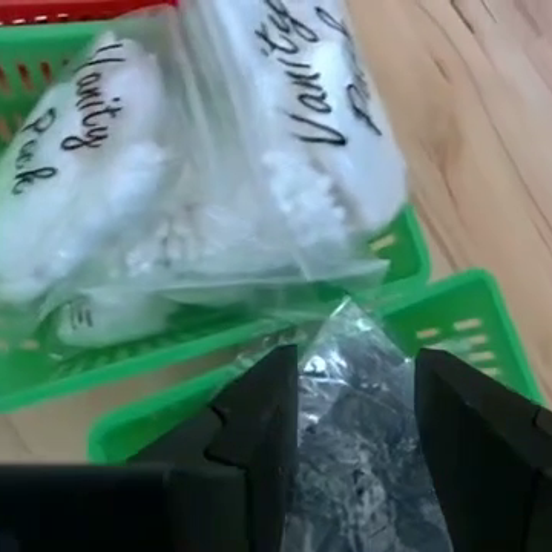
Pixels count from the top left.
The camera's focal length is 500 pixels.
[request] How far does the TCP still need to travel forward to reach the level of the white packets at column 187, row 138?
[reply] 1.6 inches.
